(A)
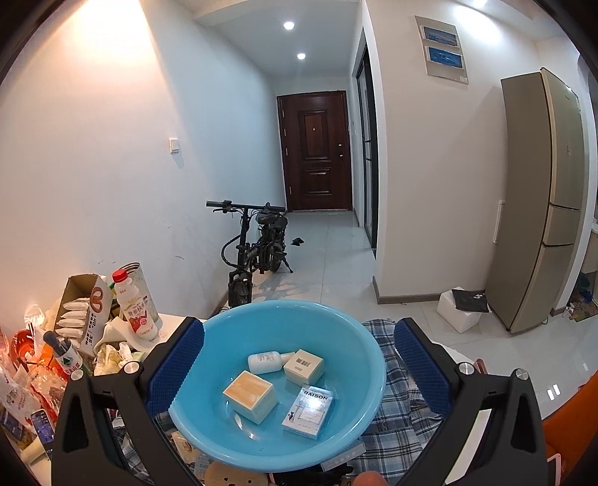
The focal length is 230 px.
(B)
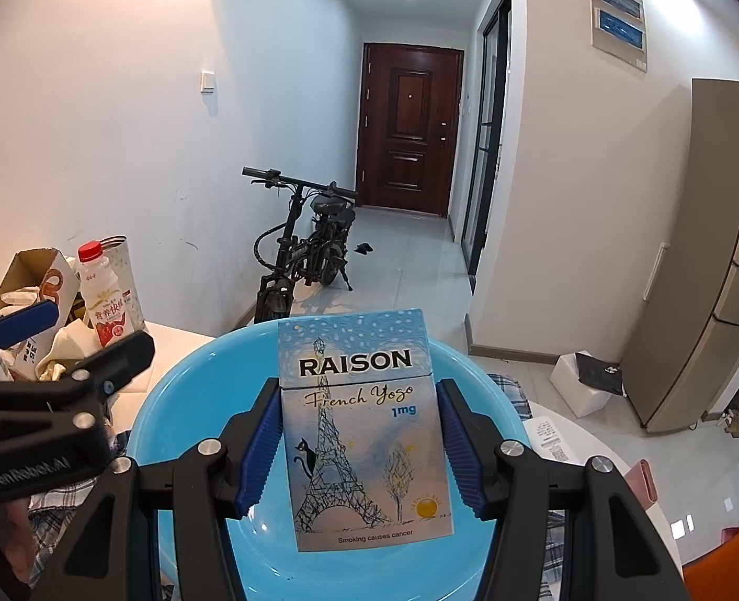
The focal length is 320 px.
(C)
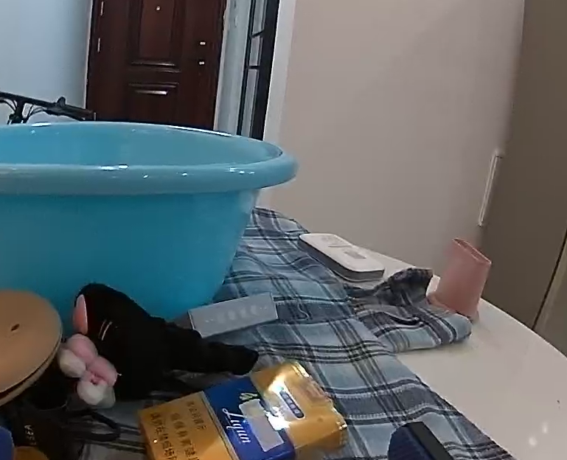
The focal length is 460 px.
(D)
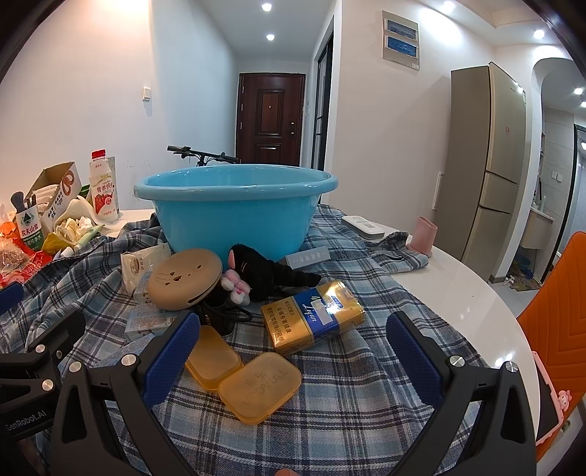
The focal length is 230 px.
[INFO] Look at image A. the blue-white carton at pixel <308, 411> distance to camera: 0.29 m.
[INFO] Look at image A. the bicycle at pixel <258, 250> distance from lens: 1.69 m.
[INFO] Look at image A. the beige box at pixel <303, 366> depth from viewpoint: 0.35 m.
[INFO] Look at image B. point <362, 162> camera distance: 3.63 m.
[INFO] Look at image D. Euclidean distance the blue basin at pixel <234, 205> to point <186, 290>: 0.09 m.
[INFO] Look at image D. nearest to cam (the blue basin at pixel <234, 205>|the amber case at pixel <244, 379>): The amber case.
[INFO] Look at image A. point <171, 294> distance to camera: 1.17 m.
